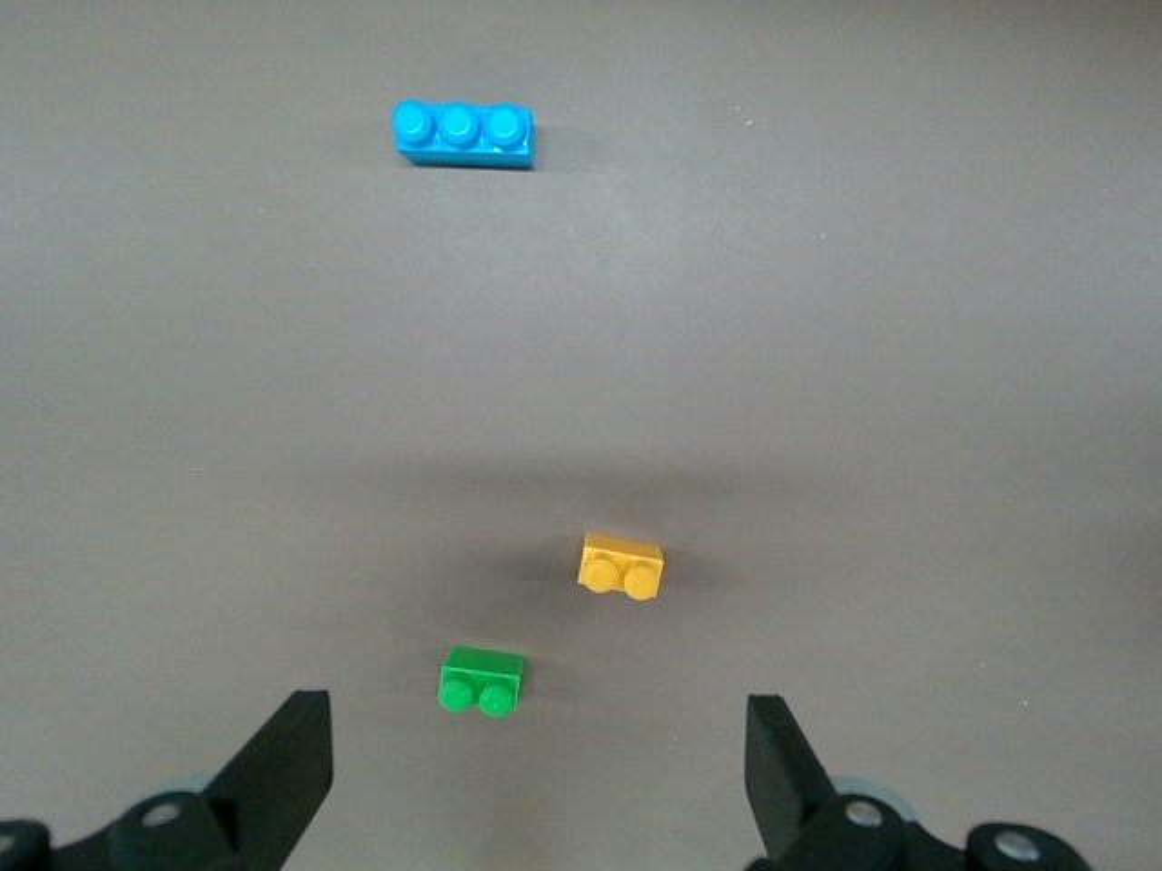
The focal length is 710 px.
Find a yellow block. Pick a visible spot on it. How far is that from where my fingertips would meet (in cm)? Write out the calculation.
Where the fingertips would meet: at (542, 709), depth ~ 16.4 cm
Yellow block: at (614, 563), depth ~ 53.9 cm
Forward = object depth - fingertip depth = 53.9 - 16.4 = 37.5 cm
Right of the fingertips ~ 3.2 cm
Down from the fingertips ~ 2.9 cm
Distance = sqrt(forward**2 + right**2 + down**2) = sqrt(37.5**2 + 3.2**2 + 2.9**2) = 37.7 cm
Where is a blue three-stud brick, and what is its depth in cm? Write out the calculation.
Location: (458, 135)
Opposite edges: (394, 131), (532, 137)
Span in pixels = sqrt((532 - 394)**2 + (137 - 131)**2) = 138 px
True span ~ 9.4 cm
Distance = focal length * true span / span in pixels = 710 * 9.4 / 138 = 48.4 cm
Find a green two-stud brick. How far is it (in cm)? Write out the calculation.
Location: (482, 679)
Opposite edges: (442, 677), (518, 687)
Span in pixels = sqrt((518 - 442)**2 + (687 - 677)**2) = 77 px
True span ~ 6.0 cm
Distance = focal length * true span / span in pixels = 710 * 6.0 / 77 = 55.3 cm
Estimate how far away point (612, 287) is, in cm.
54.3
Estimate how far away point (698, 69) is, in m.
0.517
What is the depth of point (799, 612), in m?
0.587
